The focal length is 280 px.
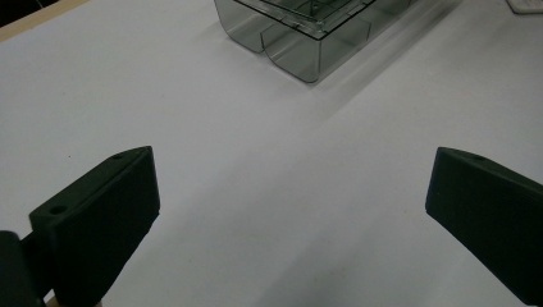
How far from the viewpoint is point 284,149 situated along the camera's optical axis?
0.189 m

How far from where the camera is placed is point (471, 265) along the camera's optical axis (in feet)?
0.452

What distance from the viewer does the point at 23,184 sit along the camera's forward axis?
0.642ft

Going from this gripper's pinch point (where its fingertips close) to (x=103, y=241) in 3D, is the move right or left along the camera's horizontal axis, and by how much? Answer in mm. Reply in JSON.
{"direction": "left", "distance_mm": 50}

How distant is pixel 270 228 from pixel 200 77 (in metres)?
0.149

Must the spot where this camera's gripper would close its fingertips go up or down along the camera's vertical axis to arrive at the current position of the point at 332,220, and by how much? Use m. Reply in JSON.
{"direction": "down", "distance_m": 0.036}

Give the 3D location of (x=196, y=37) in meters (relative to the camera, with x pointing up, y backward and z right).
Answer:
(0.115, -0.274, -0.075)

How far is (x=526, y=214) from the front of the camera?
0.210 ft

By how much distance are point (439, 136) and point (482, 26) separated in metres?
0.134

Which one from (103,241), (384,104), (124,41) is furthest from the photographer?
(124,41)

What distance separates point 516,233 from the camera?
6.6 cm

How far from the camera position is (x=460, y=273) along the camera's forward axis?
5.37 inches

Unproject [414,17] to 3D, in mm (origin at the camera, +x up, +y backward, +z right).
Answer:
(126, -254, 131)

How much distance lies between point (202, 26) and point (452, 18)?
23.6cm

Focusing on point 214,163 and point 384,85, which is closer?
point 214,163

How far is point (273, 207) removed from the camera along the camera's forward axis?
166mm

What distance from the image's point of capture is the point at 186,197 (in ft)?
0.578

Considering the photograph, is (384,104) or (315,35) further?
(384,104)

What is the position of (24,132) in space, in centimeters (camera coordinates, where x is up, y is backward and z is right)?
(1.8, -22.6, -20.2)

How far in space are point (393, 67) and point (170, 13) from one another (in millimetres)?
243

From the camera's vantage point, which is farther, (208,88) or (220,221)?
(208,88)

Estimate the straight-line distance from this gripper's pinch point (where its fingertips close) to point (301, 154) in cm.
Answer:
7.4

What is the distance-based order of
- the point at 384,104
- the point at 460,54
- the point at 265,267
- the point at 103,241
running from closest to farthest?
the point at 103,241 → the point at 265,267 → the point at 384,104 → the point at 460,54

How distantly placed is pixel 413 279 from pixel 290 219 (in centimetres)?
6.9

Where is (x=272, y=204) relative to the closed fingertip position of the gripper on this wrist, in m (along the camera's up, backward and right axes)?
(-0.028, -0.056, -0.010)

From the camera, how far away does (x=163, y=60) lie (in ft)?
0.853

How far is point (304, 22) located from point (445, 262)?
16.3 centimetres
